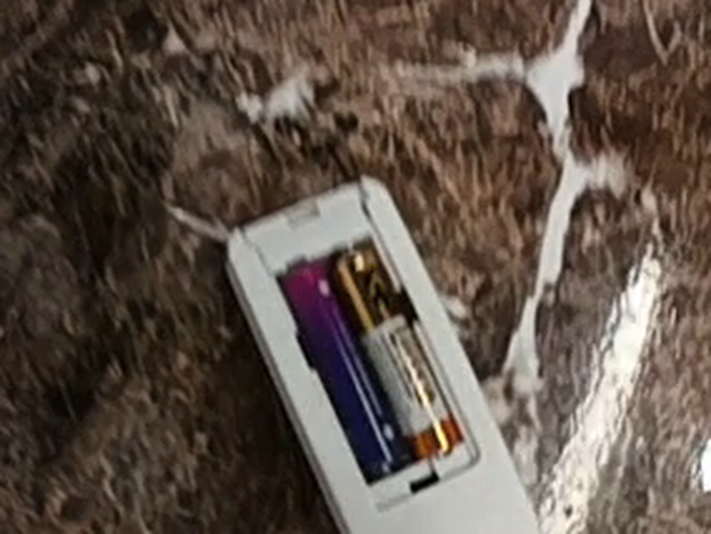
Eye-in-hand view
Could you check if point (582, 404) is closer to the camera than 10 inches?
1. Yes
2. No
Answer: 1.
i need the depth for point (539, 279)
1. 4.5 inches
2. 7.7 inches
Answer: 2.
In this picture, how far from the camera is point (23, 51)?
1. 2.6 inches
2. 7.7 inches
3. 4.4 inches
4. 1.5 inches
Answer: 2.
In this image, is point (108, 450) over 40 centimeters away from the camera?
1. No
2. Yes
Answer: 1.
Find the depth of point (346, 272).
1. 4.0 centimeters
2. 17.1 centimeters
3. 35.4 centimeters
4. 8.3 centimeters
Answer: 2.
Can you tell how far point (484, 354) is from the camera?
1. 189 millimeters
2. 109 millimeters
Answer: 1.
